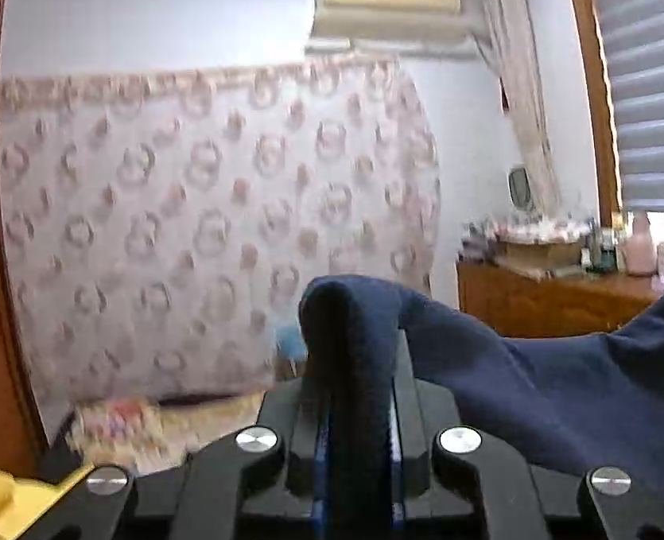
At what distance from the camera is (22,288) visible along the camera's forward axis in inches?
75.53

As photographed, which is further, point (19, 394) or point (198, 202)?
point (198, 202)

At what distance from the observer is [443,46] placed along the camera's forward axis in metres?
2.431

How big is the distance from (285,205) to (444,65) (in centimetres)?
116.6

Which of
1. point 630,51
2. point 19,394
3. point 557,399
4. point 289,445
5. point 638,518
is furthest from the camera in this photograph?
point 630,51

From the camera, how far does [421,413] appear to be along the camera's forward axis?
0.087 m

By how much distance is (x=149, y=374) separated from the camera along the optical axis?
214.9 centimetres

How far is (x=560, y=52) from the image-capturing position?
205.7cm

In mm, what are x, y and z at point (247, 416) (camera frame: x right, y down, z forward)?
(-272, 473, 1509)

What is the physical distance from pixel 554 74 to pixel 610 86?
12.80 inches

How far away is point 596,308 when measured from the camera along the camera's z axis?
168.9 centimetres

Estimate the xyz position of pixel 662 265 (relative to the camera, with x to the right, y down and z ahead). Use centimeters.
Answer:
(125.3, 1.3, 155.3)

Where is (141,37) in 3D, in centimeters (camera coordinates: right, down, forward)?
(-90.8, -105.8, 197.4)

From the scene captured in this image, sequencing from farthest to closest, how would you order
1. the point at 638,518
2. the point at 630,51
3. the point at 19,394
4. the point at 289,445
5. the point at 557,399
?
the point at 630,51
the point at 19,394
the point at 557,399
the point at 289,445
the point at 638,518

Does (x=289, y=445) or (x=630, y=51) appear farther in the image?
(x=630, y=51)

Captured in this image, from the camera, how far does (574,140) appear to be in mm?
2125

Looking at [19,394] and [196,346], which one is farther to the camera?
[196,346]

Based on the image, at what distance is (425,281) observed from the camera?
2.508 metres

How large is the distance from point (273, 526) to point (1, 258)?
1381 mm

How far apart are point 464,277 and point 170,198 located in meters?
1.556

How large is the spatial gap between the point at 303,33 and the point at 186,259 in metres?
1.230

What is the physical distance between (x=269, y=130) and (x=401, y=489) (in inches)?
89.40

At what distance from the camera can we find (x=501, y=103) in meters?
2.579
